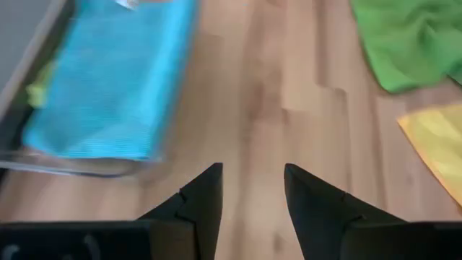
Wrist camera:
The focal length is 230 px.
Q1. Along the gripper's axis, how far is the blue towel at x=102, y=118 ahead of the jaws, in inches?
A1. 4.8 in

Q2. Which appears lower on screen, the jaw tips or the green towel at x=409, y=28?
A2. The jaw tips

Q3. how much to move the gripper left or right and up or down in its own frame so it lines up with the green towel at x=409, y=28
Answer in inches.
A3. Right: 10.0 in, then up: 3.3 in

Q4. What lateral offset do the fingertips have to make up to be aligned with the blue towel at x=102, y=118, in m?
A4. Left: 0.139 m

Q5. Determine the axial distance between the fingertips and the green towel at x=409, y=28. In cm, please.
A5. 28.4 cm

